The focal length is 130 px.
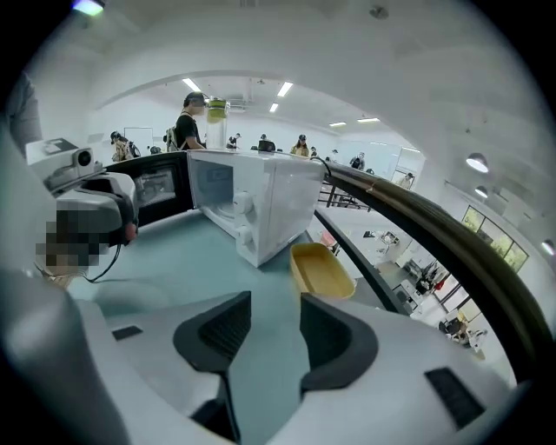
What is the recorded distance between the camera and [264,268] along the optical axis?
33.3 centimetres

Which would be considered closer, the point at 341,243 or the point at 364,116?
the point at 341,243

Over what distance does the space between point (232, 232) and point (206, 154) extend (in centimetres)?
24.3

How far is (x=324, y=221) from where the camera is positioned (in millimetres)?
548

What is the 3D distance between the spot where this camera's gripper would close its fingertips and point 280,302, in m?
0.195

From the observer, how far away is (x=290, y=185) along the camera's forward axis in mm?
265

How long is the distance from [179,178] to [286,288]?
52.9cm

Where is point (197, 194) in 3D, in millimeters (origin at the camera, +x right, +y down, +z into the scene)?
(-329, -132, 480)

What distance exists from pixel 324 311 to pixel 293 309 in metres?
0.220

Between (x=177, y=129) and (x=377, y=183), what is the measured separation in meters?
1.767

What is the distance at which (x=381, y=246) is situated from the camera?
4317 mm

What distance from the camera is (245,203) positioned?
221mm

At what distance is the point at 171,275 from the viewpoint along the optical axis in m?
0.259

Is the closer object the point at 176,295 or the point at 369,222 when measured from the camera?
the point at 176,295

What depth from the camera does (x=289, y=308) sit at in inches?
10.00

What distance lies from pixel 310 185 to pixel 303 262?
0.682ft

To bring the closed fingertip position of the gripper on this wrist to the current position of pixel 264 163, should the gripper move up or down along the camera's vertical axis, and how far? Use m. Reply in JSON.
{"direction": "up", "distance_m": 0.147}

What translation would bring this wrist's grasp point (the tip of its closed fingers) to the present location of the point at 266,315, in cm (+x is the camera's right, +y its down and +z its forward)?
(-1.7, 12.7, 12.7)

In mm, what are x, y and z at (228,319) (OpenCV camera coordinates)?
(-31, 58, 69)

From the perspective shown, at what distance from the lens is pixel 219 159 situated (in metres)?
0.274

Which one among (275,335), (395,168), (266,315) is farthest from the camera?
(395,168)

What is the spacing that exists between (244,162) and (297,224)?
0.242 meters

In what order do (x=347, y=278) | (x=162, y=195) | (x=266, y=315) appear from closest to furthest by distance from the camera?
1. (x=266, y=315)
2. (x=347, y=278)
3. (x=162, y=195)

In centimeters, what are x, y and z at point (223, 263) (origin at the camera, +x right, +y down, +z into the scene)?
(-14.3, 9.8, 32.4)

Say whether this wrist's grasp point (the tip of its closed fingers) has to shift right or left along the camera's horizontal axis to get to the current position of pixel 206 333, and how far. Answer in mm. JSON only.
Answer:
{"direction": "left", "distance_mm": 30}

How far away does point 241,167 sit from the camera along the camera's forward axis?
219mm

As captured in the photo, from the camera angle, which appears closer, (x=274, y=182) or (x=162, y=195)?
(x=274, y=182)
